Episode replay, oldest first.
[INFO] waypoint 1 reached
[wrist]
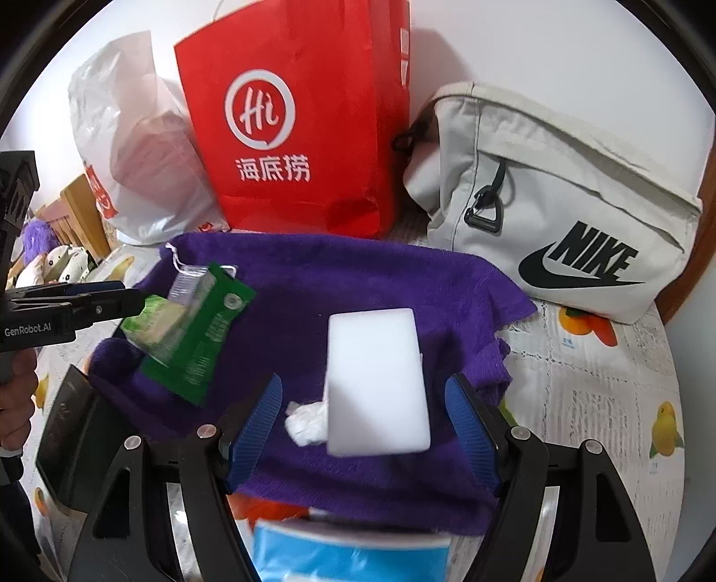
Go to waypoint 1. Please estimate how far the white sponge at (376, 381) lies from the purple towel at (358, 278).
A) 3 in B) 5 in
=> B
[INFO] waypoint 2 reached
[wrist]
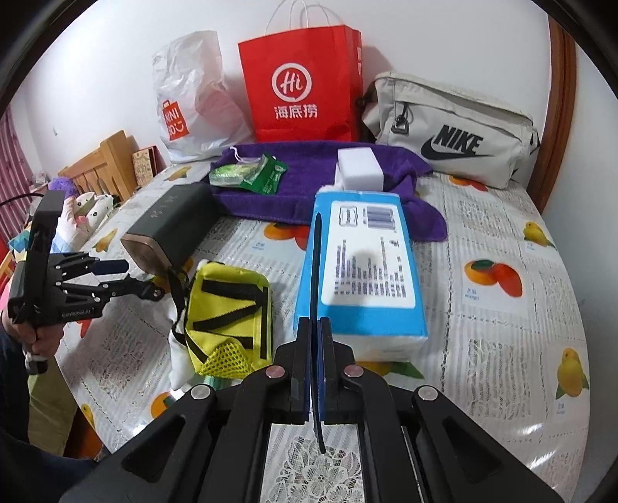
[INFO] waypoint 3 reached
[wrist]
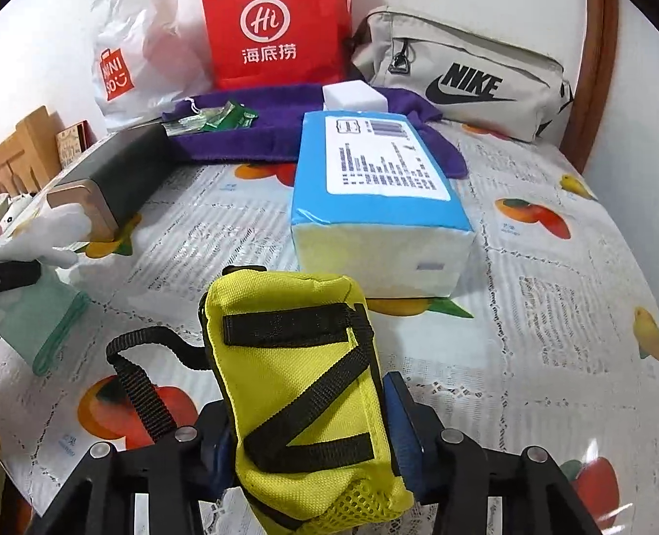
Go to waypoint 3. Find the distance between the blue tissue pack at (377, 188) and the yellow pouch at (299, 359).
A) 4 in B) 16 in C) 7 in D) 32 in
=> A
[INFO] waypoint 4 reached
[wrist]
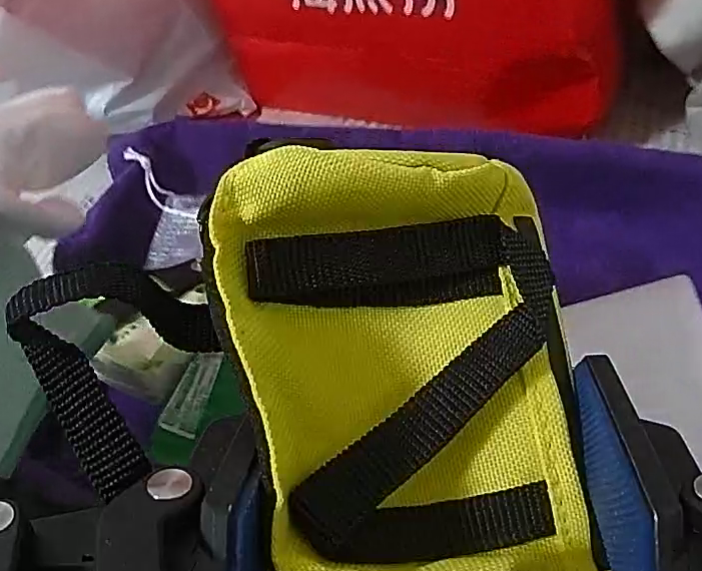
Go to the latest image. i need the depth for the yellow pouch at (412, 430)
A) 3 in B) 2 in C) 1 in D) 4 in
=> D
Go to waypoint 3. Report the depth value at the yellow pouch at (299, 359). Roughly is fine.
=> 4 in
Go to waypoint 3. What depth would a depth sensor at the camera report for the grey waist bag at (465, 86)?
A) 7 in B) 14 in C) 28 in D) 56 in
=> B
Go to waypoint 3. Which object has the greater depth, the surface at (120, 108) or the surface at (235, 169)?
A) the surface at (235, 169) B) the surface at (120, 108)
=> B
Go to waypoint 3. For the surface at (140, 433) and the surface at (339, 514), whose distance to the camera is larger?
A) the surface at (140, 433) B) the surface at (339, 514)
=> A
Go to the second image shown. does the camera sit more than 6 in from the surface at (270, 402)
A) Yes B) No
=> B
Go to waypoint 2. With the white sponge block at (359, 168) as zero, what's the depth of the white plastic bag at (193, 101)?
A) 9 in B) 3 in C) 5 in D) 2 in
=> B
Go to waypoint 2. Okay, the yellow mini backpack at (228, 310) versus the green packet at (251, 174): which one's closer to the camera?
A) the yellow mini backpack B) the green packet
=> A
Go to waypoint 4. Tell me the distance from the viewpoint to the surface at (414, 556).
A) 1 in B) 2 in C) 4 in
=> C
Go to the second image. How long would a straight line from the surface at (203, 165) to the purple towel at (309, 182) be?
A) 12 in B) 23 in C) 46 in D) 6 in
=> A
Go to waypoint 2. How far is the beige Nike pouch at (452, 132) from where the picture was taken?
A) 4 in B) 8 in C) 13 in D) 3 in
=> C
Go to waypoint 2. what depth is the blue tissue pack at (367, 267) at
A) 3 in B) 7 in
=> B
